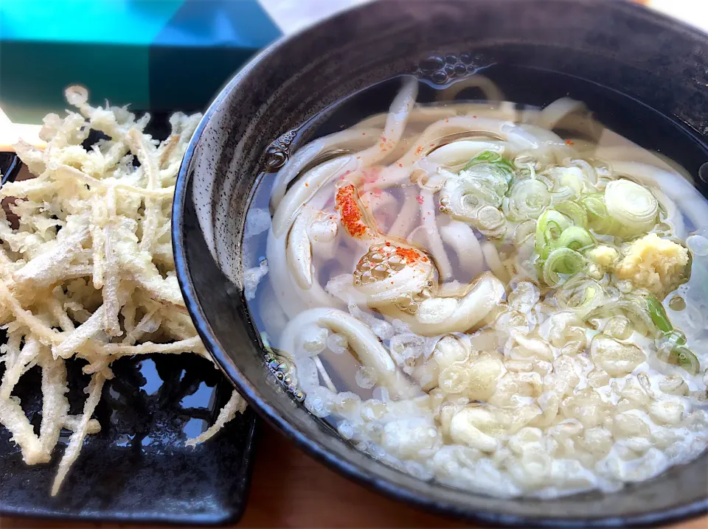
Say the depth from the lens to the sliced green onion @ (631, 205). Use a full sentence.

From the lens, the sliced green onion @ (631, 205) is about 22.1 centimeters away.

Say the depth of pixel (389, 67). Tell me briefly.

From the lens, pixel (389, 67) is about 25.9 centimeters away.

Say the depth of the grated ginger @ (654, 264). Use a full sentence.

From the lens, the grated ginger @ (654, 264) is about 20.8 centimeters away.

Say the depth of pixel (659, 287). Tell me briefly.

From the lens, pixel (659, 287) is about 21.0 centimeters away.

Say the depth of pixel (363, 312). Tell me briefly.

From the lens, pixel (363, 312) is about 21.6 centimeters away.

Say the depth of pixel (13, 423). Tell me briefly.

From the lens, pixel (13, 423) is about 21.6 centimeters away.

